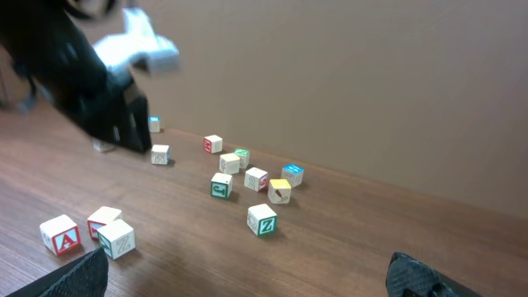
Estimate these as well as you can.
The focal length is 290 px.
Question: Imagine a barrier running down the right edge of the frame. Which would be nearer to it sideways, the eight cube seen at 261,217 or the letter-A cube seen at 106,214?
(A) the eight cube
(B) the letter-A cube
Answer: A

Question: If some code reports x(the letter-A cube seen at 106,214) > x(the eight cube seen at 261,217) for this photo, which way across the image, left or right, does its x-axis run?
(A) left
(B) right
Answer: A

